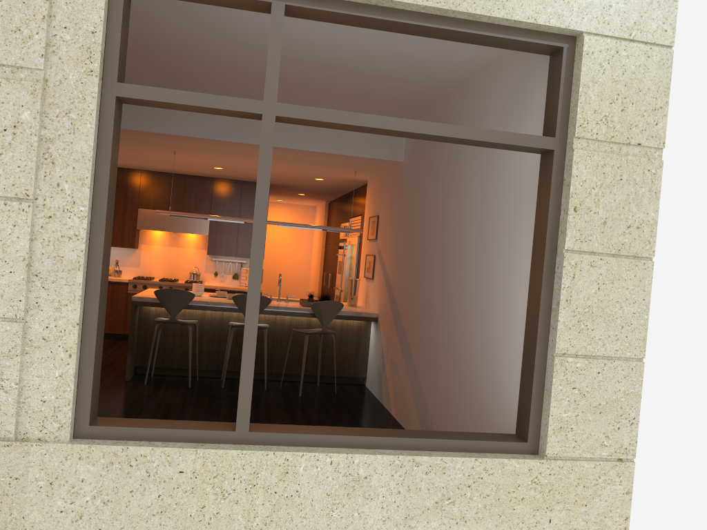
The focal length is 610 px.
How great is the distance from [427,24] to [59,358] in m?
2.37

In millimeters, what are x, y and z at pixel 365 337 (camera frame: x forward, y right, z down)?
(7349, 145, 874)

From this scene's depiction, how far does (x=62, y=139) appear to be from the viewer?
2755 millimetres

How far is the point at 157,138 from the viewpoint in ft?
20.9

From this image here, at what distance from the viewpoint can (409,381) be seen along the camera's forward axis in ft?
18.5

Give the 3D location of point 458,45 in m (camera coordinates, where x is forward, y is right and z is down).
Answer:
(4.05, 0.69, -1.46)

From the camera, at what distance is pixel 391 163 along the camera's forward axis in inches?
264

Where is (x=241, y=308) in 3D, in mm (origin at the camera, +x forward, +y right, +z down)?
(6627, -1214, 475)

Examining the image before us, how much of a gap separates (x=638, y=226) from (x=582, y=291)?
463mm

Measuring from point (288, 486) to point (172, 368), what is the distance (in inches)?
177

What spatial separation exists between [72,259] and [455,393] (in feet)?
9.22

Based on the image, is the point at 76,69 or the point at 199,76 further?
the point at 199,76

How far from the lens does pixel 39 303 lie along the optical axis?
9.05 ft

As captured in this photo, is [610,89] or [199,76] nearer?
[610,89]

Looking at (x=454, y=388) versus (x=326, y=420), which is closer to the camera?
(x=454, y=388)

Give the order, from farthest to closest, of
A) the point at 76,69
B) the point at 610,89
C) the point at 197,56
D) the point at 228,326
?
the point at 228,326 > the point at 197,56 > the point at 610,89 > the point at 76,69

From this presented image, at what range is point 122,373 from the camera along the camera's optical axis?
691cm

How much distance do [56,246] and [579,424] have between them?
107 inches

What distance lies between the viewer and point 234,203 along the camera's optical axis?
9647mm

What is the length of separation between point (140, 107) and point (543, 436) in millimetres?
4828

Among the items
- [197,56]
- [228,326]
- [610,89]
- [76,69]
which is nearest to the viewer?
[76,69]

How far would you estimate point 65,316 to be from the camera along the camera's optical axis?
9.11 feet

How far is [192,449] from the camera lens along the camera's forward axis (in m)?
2.85
